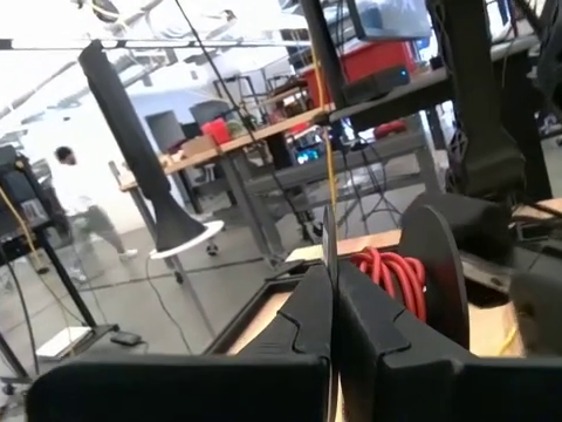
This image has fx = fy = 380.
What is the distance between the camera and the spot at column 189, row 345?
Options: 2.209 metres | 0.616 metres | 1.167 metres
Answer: 2.209 metres
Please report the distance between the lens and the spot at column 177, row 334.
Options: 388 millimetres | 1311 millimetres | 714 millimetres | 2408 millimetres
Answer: 2408 millimetres
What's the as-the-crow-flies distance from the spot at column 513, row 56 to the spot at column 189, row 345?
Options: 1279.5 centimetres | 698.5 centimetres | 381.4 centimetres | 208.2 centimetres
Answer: 208.2 centimetres
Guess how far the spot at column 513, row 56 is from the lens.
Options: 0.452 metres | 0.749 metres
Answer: 0.749 metres
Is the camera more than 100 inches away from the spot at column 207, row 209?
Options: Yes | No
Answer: Yes
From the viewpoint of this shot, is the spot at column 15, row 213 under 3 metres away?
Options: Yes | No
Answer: Yes
